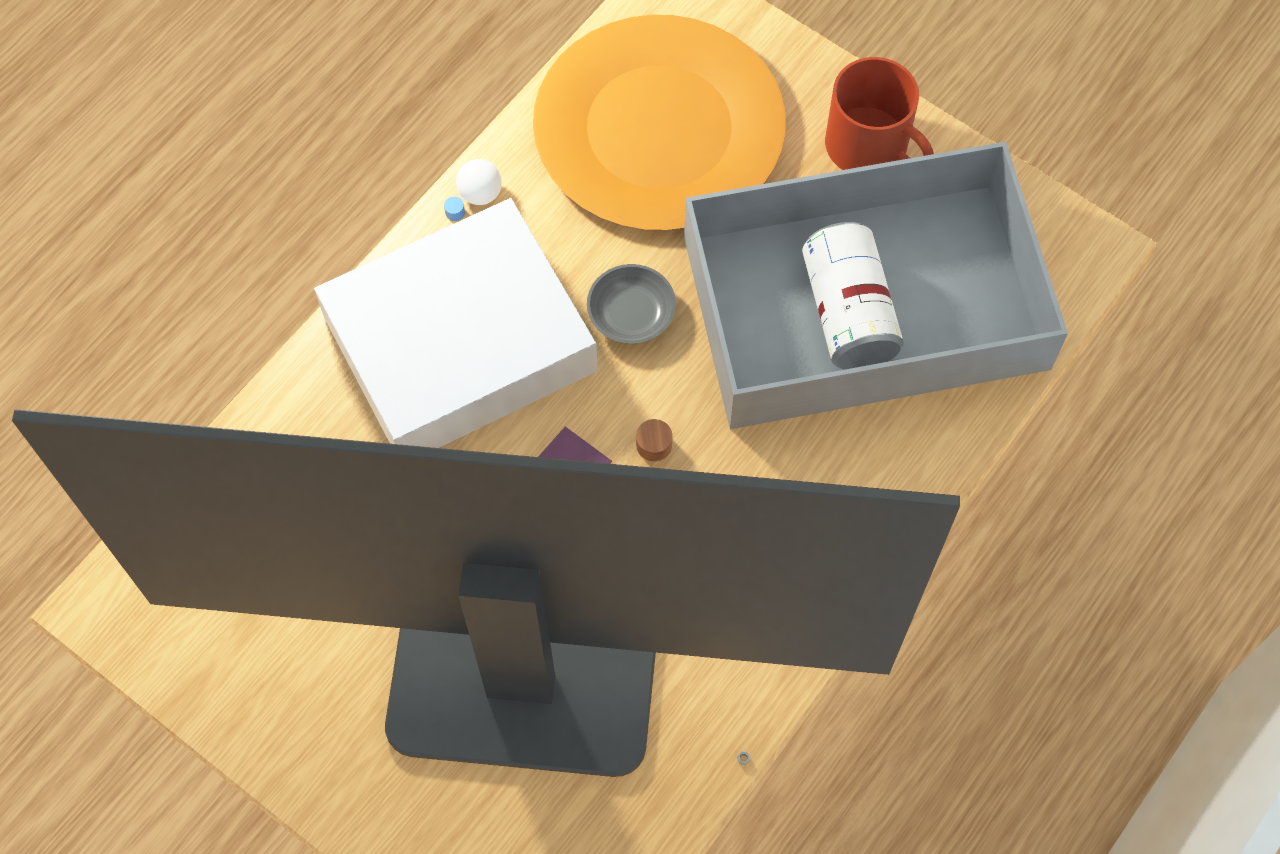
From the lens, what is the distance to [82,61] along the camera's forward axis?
2861mm

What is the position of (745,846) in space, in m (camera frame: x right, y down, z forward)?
(0.133, 0.527, 2.388)

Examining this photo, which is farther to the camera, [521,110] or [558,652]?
[521,110]

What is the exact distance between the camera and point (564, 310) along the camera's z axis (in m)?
1.69

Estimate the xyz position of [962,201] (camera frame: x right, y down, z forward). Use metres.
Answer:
(0.305, -0.214, 1.799)

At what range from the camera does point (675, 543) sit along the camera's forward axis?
1286 mm

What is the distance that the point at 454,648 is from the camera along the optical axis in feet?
5.30

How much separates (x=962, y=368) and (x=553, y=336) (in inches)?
14.34

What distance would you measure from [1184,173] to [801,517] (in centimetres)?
176.0

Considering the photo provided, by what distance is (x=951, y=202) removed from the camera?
1799 mm

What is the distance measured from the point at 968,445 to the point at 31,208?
63.68 inches

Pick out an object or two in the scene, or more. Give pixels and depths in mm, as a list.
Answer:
- box (458, 329): 1684 mm
- bowl (631, 303): 1755 mm

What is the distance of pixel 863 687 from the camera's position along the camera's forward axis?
2.47 meters

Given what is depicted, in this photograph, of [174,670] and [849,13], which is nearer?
[174,670]

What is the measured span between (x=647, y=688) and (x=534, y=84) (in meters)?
0.62

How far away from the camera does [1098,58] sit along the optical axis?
286.0 centimetres

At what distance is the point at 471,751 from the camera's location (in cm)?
158.1

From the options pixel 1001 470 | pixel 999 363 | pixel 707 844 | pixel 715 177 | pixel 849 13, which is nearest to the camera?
pixel 707 844
